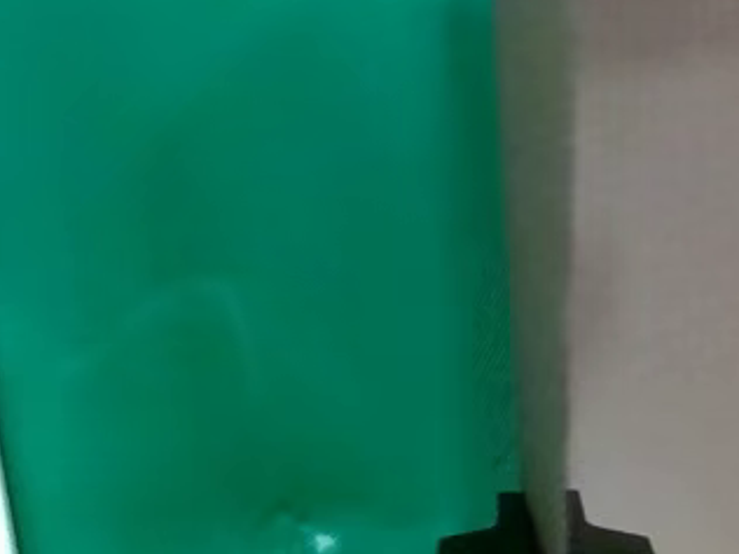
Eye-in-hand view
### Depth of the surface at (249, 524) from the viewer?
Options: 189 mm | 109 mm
189 mm

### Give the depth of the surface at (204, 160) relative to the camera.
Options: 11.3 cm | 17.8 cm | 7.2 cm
17.8 cm

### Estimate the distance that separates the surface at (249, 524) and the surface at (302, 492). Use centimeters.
1.2 cm

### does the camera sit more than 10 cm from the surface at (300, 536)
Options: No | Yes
Yes

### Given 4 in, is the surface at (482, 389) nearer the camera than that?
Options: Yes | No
No

